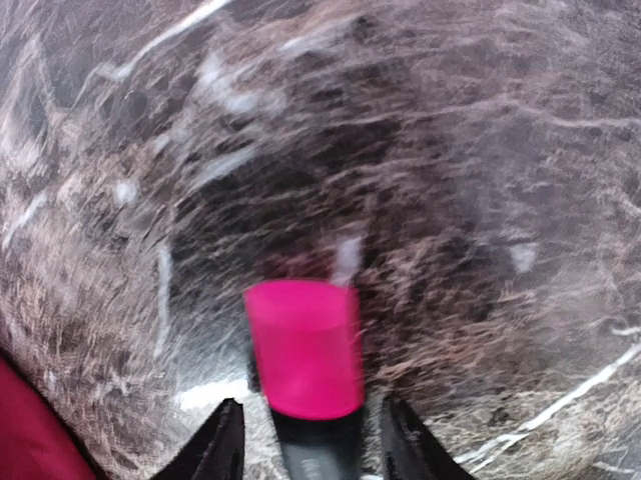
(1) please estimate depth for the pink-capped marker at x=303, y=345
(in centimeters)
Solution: 8.0 cm
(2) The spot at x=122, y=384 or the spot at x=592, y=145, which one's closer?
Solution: the spot at x=592, y=145
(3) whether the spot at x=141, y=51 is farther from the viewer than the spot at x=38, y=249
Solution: nope
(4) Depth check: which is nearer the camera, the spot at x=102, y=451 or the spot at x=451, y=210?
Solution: the spot at x=451, y=210
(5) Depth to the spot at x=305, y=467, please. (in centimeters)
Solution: 9.2 cm
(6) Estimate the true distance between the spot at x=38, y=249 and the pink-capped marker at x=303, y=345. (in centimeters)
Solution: 10.9 cm
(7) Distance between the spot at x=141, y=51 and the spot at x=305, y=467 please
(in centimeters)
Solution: 13.4 cm
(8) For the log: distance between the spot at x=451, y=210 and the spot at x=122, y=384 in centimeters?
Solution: 13.0 cm
